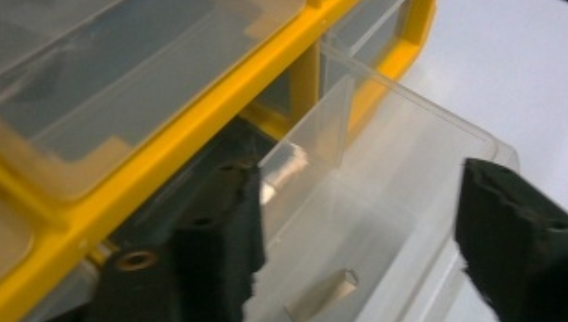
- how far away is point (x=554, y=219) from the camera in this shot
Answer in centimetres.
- 6.8 cm
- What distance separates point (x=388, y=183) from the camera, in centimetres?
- 25.3 cm
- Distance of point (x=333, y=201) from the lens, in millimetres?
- 247 mm
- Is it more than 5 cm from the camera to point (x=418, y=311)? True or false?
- True
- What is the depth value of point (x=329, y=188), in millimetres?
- 252 mm
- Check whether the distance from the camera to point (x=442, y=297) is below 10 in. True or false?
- True
